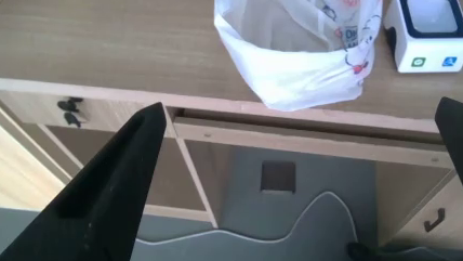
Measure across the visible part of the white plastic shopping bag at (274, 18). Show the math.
Physical size ≈ 20.9 cm
Opposite edges: (214, 18), (381, 18)
Apparent size = 381 − 214 = 167 px
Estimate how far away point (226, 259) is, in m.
1.034
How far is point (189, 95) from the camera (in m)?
0.481
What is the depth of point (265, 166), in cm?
119.1
